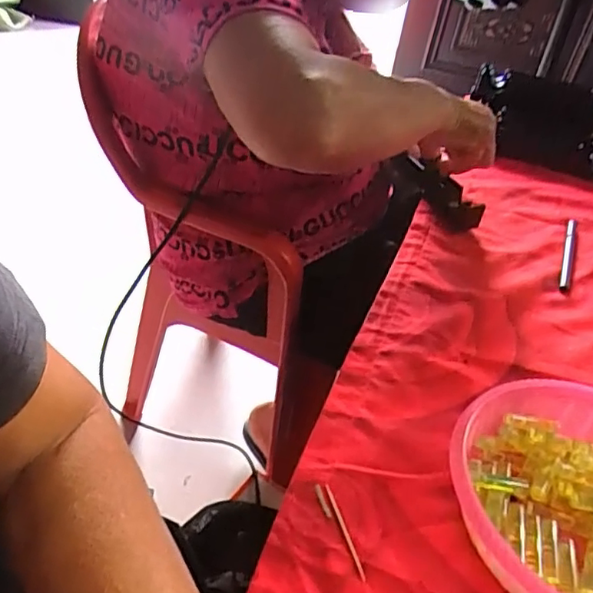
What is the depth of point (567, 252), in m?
0.604
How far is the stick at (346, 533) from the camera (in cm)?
35.2
